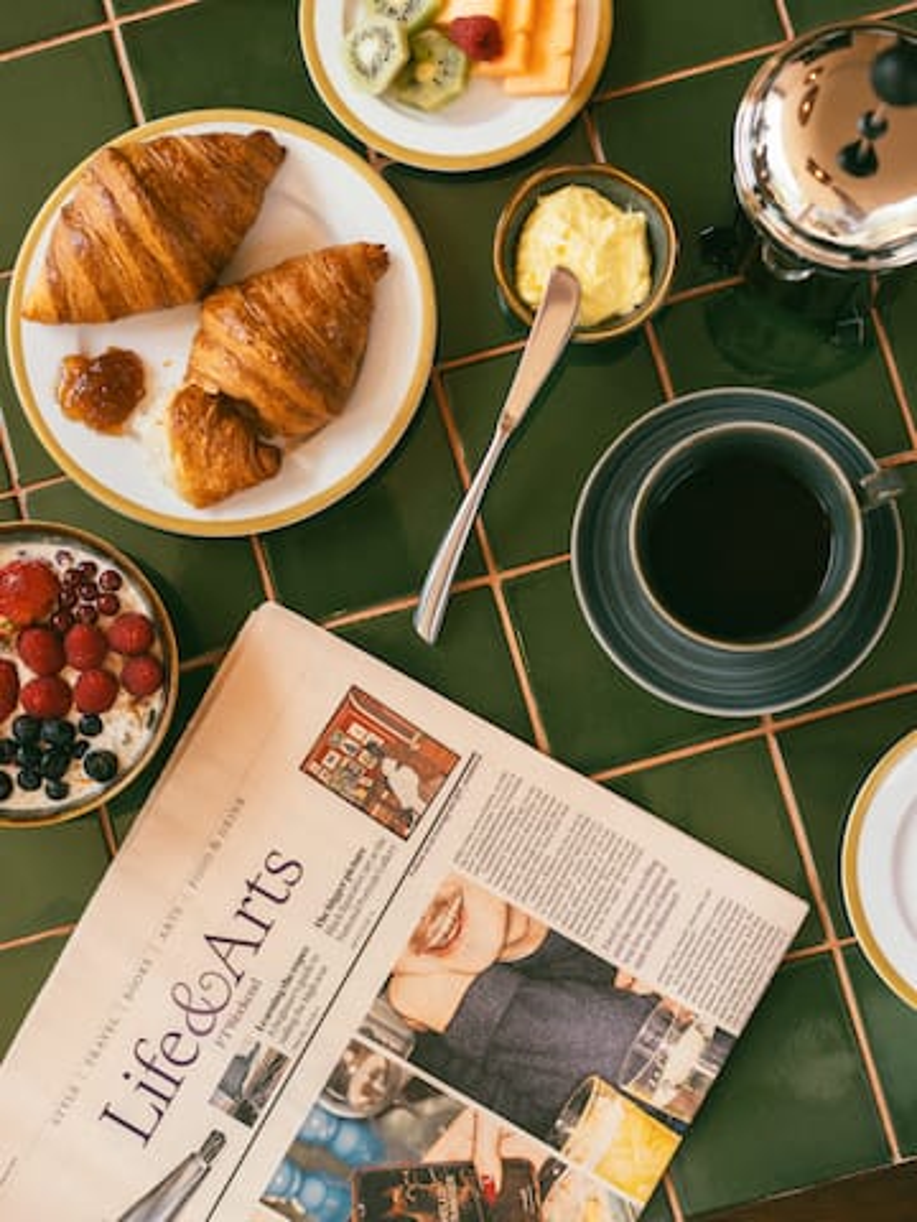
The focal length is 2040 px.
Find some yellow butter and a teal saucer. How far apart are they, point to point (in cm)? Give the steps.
Yellow butter: pixel (587, 253), depth ≈ 93.9 cm
Teal saucer: pixel (689, 653), depth ≈ 92.8 cm
Difference across the image ≈ 18.9 cm
Depth difference = 93.9 - 92.8 = 1.1 cm
Straight-line distance = √(difference across the image² + depth difference²) = √(18.9² + 1.1²) = 18.9 cm
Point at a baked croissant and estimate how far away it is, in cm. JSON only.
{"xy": [151, 225], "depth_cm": 93.6}
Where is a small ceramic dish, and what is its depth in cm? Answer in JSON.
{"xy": [617, 197], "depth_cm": 95.6}
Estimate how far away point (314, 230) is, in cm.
96.3
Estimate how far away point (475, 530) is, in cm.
97.9
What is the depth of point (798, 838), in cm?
96.8
